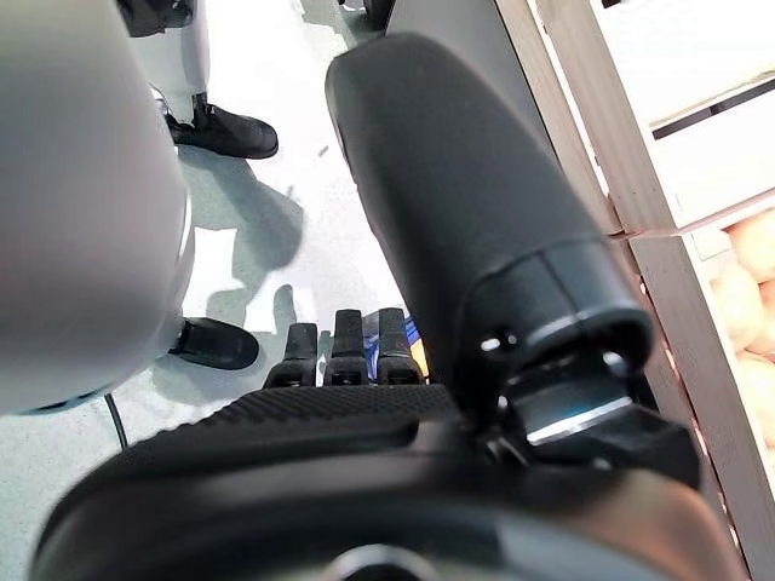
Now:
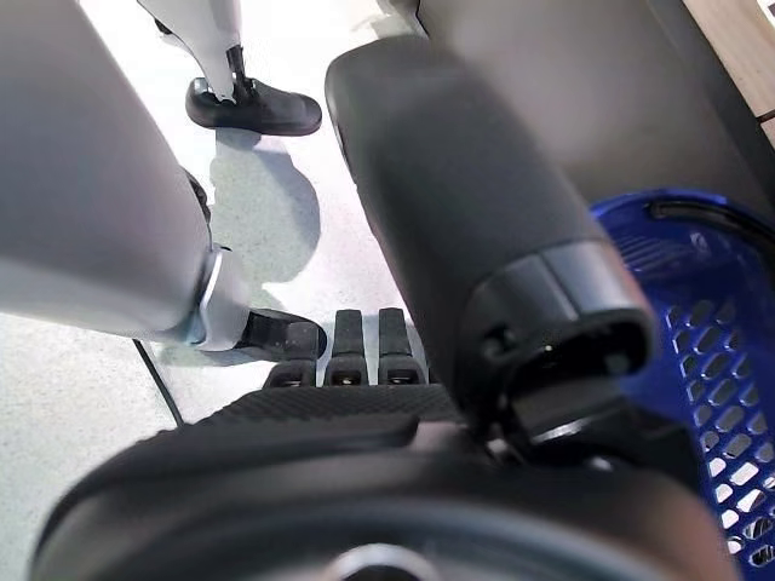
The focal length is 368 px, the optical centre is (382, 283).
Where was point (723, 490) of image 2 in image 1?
hidden
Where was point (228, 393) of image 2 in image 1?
[164, 393]
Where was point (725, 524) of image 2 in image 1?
hidden
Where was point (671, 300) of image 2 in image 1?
hidden
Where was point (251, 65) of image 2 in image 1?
[214, 88]
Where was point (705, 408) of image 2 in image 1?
hidden
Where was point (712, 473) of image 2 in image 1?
hidden
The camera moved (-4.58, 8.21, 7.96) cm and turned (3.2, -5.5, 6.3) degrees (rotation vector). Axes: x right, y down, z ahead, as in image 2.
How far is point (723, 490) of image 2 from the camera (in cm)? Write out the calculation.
Match in image 1: hidden, so can't triangulate
Depth by eye ≈ 37.9 cm
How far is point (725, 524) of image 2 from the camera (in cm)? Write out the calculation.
Match in image 1: hidden, so can't triangulate
Depth by eye ≈ 37.6 cm
